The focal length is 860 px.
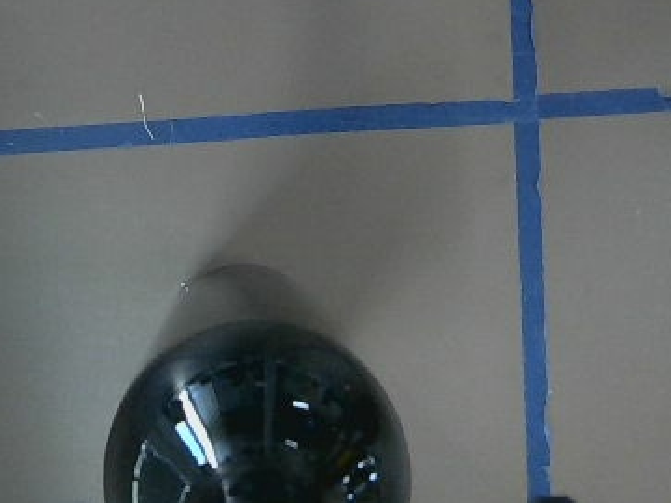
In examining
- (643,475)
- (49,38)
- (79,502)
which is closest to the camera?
(49,38)

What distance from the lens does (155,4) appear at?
1.097 feet

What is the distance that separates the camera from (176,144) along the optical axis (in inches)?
13.44

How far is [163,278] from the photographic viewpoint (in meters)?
0.347

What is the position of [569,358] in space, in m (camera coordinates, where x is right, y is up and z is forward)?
(0.096, -0.044, 0.371)

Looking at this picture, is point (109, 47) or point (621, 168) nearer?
point (109, 47)

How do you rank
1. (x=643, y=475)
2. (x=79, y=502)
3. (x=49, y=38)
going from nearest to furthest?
(x=49, y=38)
(x=79, y=502)
(x=643, y=475)

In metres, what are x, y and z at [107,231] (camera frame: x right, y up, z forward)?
(-0.092, 0.008, 0.342)

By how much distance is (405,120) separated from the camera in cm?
35.2

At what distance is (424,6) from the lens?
0.348 metres

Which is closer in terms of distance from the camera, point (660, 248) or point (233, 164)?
point (233, 164)

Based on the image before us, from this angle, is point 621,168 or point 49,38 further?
point 621,168

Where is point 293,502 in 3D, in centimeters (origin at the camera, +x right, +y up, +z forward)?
(-0.8, -4.9, 17.3)

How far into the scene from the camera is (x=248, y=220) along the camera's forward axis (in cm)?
34.8

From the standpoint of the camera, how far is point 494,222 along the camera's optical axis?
14.20 inches

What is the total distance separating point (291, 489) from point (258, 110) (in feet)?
0.650

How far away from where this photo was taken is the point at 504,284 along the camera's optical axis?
0.364 meters

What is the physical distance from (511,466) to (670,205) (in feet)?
0.414

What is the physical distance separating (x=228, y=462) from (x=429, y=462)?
198 mm

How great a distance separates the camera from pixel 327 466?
19.0cm

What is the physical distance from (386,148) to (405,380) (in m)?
0.096

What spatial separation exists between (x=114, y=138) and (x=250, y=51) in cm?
6.5

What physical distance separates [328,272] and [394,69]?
0.284ft
